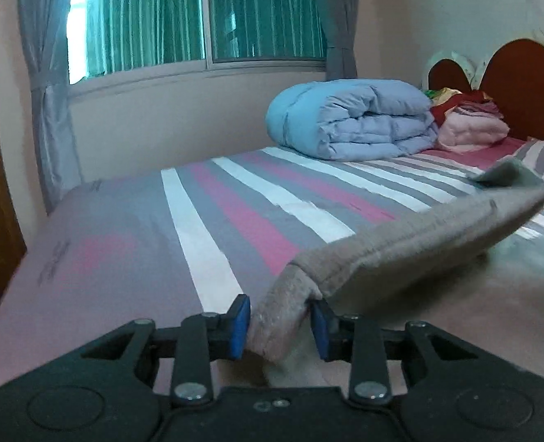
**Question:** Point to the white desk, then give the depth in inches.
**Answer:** I can't find the white desk in this picture.

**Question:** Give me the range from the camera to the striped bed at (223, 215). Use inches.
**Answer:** It's 23.6 in away.

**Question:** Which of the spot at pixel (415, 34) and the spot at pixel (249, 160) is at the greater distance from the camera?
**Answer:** The spot at pixel (415, 34), I'd say.

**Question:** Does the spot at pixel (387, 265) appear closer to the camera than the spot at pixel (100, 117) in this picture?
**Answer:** Yep.

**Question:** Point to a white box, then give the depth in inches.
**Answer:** This photo doesn't show any white box.

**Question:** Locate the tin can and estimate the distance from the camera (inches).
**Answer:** I'd need a view that shows the tin can, and this one doesn't.

